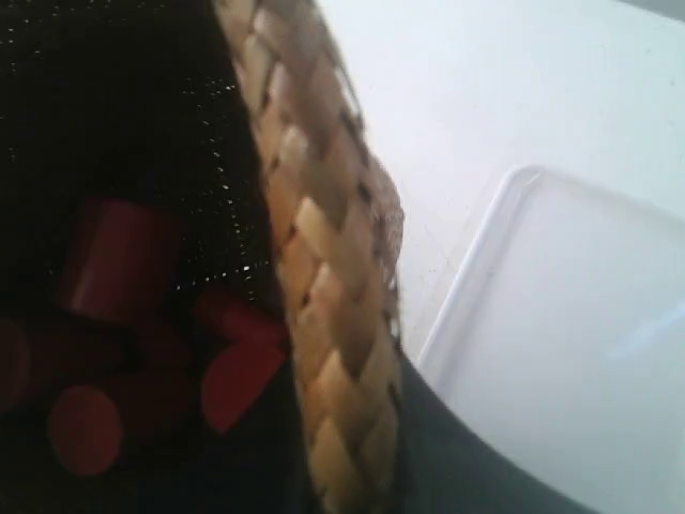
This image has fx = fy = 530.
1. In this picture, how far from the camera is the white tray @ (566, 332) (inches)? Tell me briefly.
The z-distance from the camera to the white tray @ (566, 332) is 15.4 inches.
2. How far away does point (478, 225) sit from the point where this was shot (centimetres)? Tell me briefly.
Point (478, 225) has a depth from the camera of 43.5 centimetres.
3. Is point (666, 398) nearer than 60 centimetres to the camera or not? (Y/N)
Y
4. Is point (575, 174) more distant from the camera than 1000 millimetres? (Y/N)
N
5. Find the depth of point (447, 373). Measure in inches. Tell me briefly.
Relative to the camera, point (447, 373) sits at a depth of 15.0 inches.
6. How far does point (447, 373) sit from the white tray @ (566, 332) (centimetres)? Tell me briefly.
Going straight from the white tray @ (566, 332) to point (447, 373) covers 9.4 centimetres.
